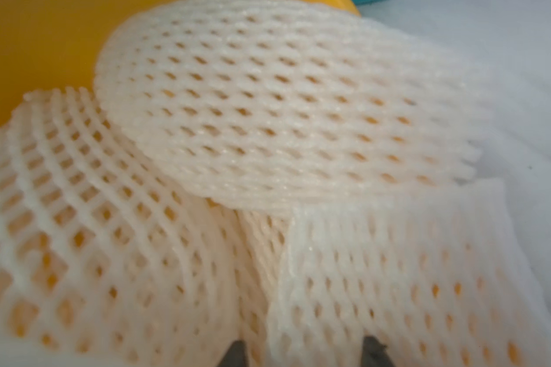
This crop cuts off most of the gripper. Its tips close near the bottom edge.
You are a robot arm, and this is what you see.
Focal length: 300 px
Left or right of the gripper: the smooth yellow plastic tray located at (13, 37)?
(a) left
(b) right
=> a
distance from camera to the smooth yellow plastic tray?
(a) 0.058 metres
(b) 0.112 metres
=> b
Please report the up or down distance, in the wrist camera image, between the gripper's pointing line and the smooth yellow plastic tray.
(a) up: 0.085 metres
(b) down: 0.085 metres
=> a
